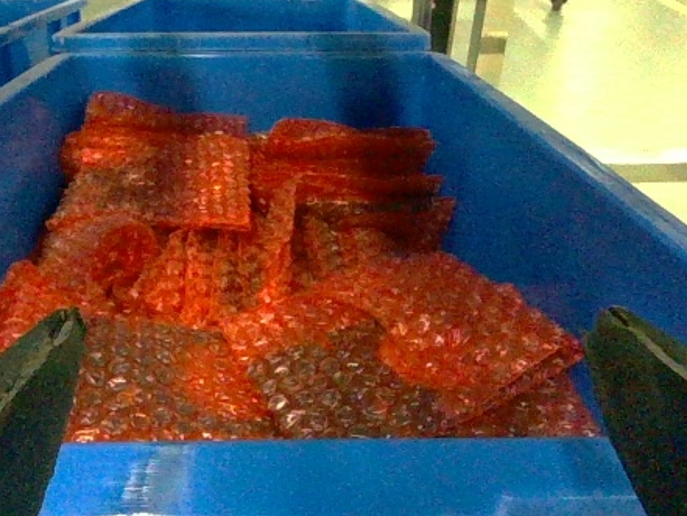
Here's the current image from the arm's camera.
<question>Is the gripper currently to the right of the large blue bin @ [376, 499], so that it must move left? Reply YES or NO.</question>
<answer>NO</answer>
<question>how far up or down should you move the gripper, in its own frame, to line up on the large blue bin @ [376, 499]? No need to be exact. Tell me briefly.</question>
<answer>5 cm down relative to the gripper axis.</answer>
